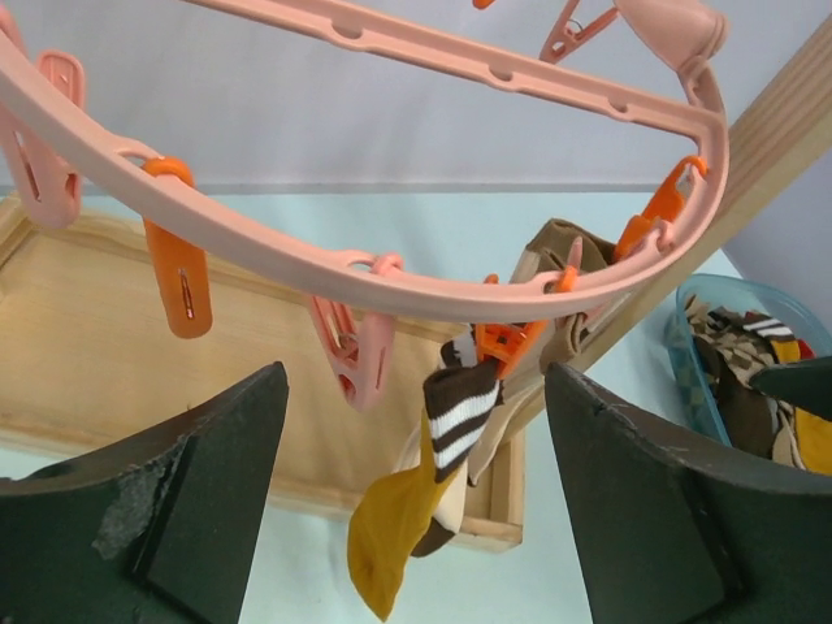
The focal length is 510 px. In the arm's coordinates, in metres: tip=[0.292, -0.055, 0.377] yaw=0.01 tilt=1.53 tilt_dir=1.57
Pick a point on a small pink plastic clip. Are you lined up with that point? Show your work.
Small pink plastic clip: at (47, 182)
Going straight down, the gripper lands at: (311, 585)
Offset right in the picture ≈ -0.129 m
Offset up in the picture ≈ 0.069 m
Picture right, in the arm's axes = (cos(yaw), sin(yaw)) = (cos(0.01), sin(0.01)) = (1.000, 0.010)
Picture up, in the arm's axes = (-sin(yaw), cos(yaw)) = (-0.010, 1.000)
Move = offset right · picture right + offset up · picture up = -0.129 · (1.000, 0.010) + 0.069 · (-0.010, 1.000) = (-0.130, 0.068) m
New position = tip + move = (0.292, -0.055) + (-0.130, 0.068) = (0.162, 0.013) m
Length of the move = √((-0.130)² + 0.068²) = 0.147 m
Lined up (within 0.02 m)? 0.147 ≥ 0.02, so no
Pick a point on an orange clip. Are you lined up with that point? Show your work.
Orange clip: at (180, 265)
Going straight down, the gripper lands at: (311, 585)
Offset right in the picture ≈ -0.079 m
Offset up in the picture ≈ 0.042 m
Picture right, in the arm's axes = (cos(yaw), sin(yaw)) = (cos(0.01), sin(0.01)) = (1.000, 0.010)
Picture up, in the arm's axes = (-sin(yaw), cos(yaw)) = (-0.010, 1.000)
Move = offset right · picture right + offset up · picture up = -0.079 · (1.000, 0.010) + 0.042 · (-0.010, 1.000) = (-0.079, 0.041) m
New position = tip + move = (0.292, -0.055) + (-0.079, 0.041) = (0.213, -0.014) m
Length of the move = √((-0.079)² + 0.041²) = 0.089 m
Lined up (within 0.02 m)? 0.089 ≥ 0.02, so no
